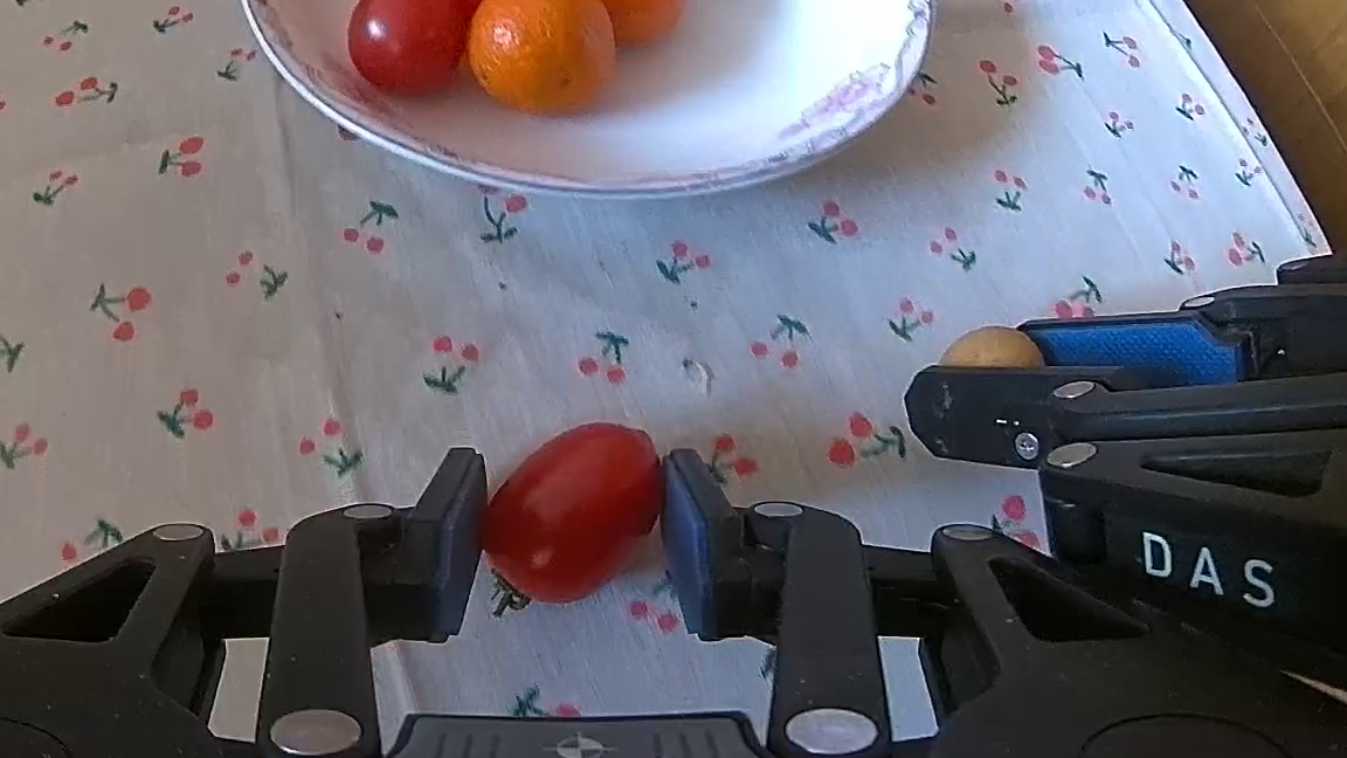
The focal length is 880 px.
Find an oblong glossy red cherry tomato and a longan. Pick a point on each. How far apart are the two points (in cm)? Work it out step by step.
Oblong glossy red cherry tomato: at (568, 511), depth: about 14.3 cm
Longan: at (989, 350), depth: about 16.8 cm
Gap in the image plane: about 9.1 cm
Depth gap = 16.8 - 14.3 = 2.5 cm
Straight-line distance = sqrt(gap in the image plane^2 + depth gap^2) = sqrt(9.1^2 + 2.5^2) = 9.4 cm
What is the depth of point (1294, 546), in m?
0.06
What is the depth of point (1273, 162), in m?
0.25
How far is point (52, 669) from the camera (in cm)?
6.2
